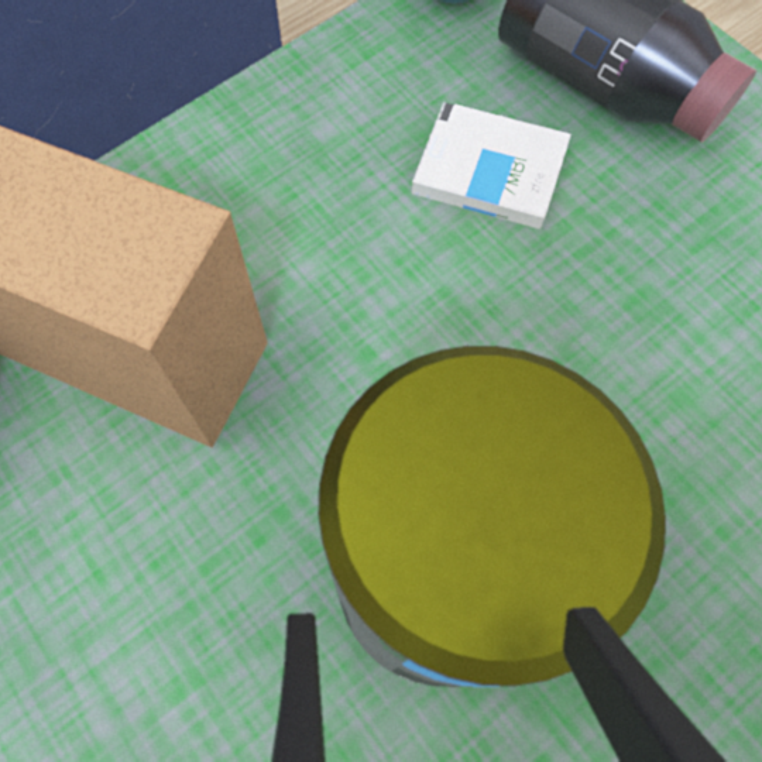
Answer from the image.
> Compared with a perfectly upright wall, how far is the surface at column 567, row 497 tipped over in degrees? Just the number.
90
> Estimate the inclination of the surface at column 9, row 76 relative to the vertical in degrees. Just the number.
0
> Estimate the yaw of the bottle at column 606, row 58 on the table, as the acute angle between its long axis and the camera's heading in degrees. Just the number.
51
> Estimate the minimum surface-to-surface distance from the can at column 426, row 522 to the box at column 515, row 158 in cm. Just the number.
11.0
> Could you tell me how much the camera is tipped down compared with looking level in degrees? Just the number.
68
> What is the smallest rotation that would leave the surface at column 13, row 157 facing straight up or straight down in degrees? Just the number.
0
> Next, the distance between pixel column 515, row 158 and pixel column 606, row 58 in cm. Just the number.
4.8
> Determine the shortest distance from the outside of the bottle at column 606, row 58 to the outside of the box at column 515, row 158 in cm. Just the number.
1.8
